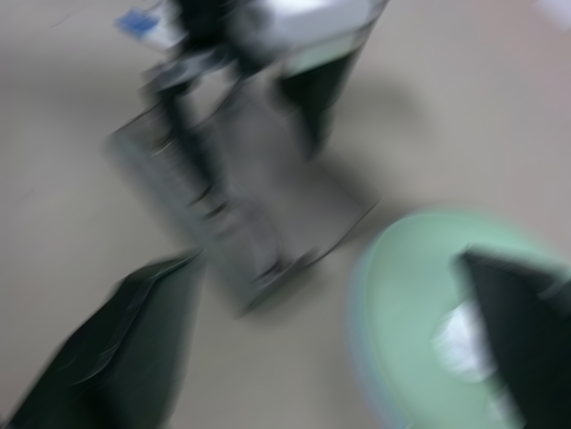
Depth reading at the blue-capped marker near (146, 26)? ~12.8 inches
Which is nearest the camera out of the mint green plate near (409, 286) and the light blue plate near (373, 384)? The light blue plate
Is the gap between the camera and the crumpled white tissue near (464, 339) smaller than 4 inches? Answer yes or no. No
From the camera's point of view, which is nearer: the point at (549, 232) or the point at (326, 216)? The point at (326, 216)
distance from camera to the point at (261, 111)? ~11.6 inches
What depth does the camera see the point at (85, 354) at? ~2.4 inches
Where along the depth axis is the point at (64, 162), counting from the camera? ~10.7 inches
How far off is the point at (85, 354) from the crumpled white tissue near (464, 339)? ~9.6 inches
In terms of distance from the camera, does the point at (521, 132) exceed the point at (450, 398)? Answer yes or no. Yes
